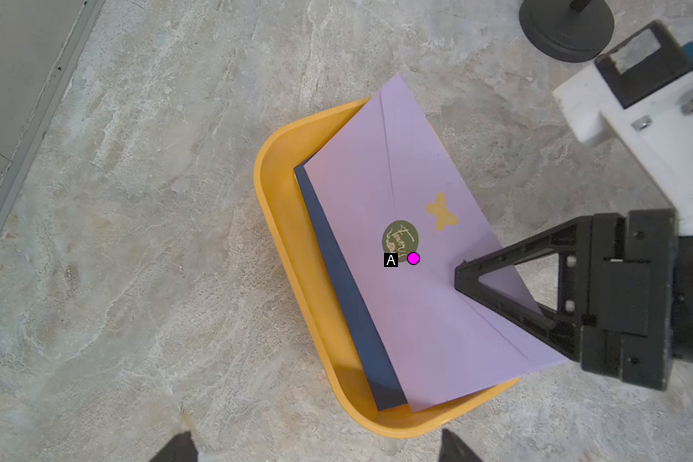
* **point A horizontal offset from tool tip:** right by 7.4 centimetres
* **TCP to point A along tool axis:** 17.4 centimetres
